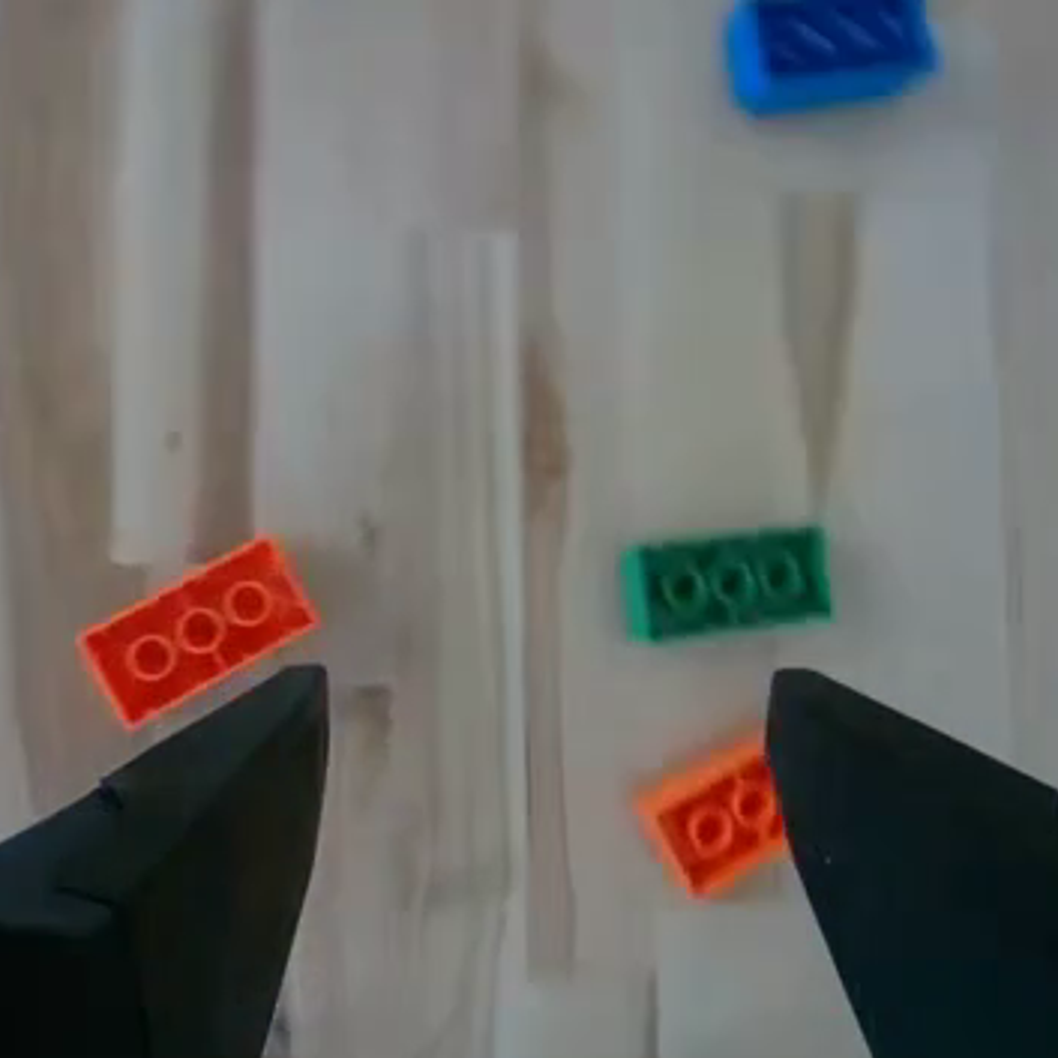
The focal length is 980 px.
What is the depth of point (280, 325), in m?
0.33
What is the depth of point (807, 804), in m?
0.10
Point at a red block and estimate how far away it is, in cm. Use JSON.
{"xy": [199, 627], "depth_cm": 29.6}
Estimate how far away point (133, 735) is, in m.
0.31
